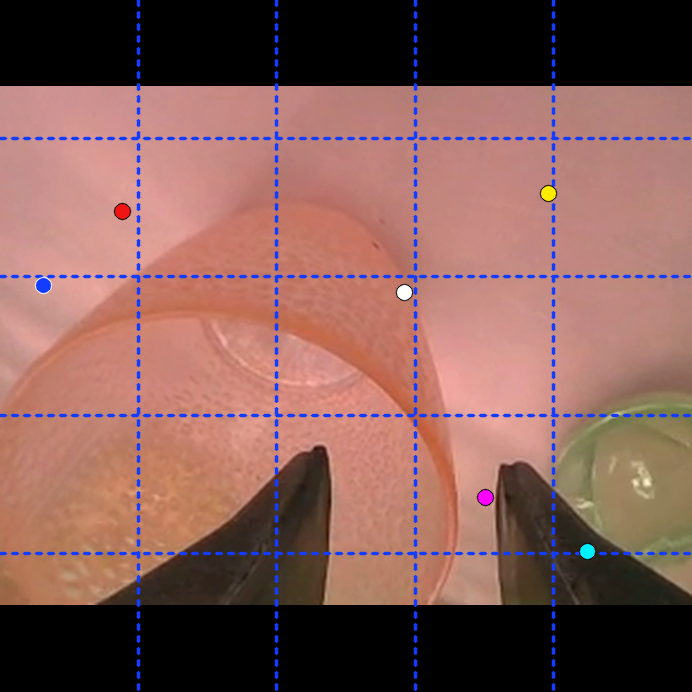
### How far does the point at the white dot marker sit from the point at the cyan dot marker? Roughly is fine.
Somewhere around 13 centimetres.

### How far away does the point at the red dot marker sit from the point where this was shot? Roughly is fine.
I'd say 23 centimetres.

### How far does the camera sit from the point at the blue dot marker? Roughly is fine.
I'd say 24 centimetres.

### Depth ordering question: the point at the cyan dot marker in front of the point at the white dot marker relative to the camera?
Yes

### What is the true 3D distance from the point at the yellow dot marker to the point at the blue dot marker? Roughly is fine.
roughly 13 centimetres

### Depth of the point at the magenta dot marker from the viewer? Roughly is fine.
Its depth is about 26 centimetres.

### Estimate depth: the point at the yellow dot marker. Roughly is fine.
About 22 centimetres.

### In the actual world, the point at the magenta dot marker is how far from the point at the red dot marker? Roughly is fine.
I'd say 13 centimetres.

